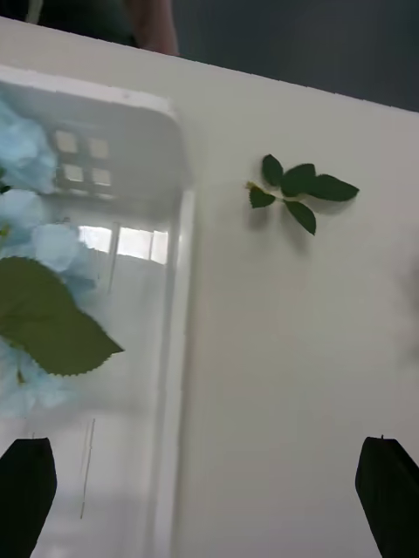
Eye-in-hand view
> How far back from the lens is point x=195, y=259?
The camera sees point x=195, y=259 at a depth of 35.2 centimeters.
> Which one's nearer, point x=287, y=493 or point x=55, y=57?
Between point x=287, y=493 and point x=55, y=57, the one closer to the camera is point x=287, y=493.
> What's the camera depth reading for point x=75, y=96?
The distance from the camera to point x=75, y=96 is 23.5 centimeters.
